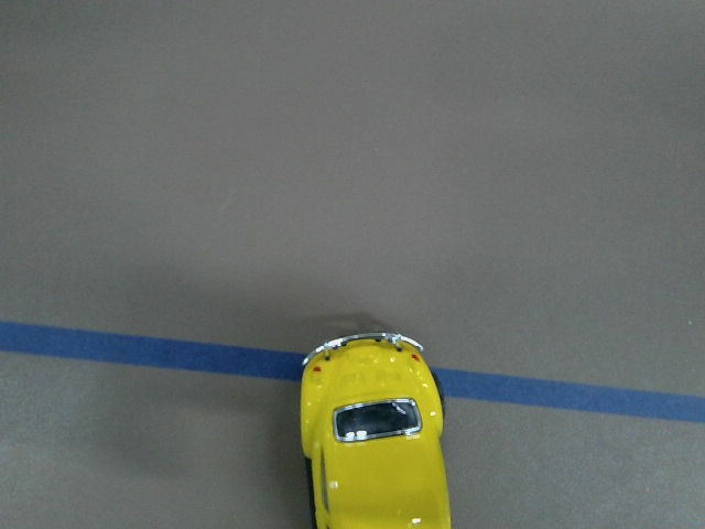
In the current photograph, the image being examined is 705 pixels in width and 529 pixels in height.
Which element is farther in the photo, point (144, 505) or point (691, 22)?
point (691, 22)

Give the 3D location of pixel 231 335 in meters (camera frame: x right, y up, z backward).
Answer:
(-0.043, -0.026, -0.183)

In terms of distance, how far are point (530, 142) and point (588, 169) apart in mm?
25

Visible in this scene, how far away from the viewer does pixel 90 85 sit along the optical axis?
0.182 m

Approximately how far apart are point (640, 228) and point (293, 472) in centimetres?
16.0

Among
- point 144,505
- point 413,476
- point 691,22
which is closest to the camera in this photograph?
point 413,476

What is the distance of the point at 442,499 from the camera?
0.486 feet

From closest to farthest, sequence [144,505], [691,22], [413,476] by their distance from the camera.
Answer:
[413,476] < [144,505] < [691,22]

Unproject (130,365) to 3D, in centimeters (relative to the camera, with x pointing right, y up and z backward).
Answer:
(-7.9, -3.6, -18.0)

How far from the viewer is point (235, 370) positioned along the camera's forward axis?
0.182 metres

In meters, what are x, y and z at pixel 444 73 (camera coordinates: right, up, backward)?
(0.035, 0.072, -0.192)

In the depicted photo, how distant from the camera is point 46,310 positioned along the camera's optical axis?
0.585 feet

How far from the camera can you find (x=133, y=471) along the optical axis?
179 mm

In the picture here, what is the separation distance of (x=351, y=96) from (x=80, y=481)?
0.168 m

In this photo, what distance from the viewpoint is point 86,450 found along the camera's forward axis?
17.8 centimetres

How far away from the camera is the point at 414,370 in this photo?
0.165m

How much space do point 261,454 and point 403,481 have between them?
5.9cm

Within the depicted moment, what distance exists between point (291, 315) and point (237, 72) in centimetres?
9.1

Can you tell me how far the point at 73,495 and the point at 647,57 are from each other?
26.9 cm

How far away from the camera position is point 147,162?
18.3cm

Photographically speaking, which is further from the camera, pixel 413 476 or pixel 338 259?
pixel 338 259

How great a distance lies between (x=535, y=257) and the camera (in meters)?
0.193

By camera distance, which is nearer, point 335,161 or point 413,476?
point 413,476
